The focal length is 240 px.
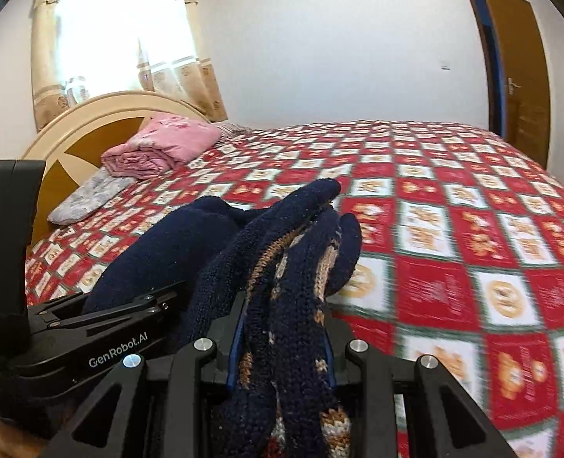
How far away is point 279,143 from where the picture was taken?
3.208 ft

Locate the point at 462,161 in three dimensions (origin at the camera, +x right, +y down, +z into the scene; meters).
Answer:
(0.499, -0.191, 0.511)

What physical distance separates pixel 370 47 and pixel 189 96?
1.566 meters

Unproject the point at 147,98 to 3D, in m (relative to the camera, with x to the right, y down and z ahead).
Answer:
(-0.862, -0.853, 1.210)

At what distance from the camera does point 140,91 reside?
3.762ft

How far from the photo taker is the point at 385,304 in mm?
219

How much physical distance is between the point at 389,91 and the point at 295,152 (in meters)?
1.543

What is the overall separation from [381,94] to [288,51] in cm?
88.5

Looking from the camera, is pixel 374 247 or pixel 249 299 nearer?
pixel 249 299

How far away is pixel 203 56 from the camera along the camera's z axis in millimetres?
1565

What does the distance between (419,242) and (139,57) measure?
1.817m

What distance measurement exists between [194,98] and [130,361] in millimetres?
2003

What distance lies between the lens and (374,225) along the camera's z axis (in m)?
0.346

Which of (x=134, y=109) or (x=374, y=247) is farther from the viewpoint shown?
(x=134, y=109)

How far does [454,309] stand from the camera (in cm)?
18.8

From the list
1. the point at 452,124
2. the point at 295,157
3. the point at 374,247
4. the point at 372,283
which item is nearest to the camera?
the point at 372,283

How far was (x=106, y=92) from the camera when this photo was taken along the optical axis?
96.2 centimetres

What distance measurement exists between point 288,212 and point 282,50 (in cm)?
218.4

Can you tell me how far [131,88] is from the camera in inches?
44.08

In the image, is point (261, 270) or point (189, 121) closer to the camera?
point (261, 270)

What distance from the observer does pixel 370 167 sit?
21.33 inches

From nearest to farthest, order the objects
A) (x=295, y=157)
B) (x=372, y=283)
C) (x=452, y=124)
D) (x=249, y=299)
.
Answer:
(x=249, y=299) → (x=372, y=283) → (x=295, y=157) → (x=452, y=124)

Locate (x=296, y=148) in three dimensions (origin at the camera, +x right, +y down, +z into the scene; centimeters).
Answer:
(5.4, -29.2, 84.3)
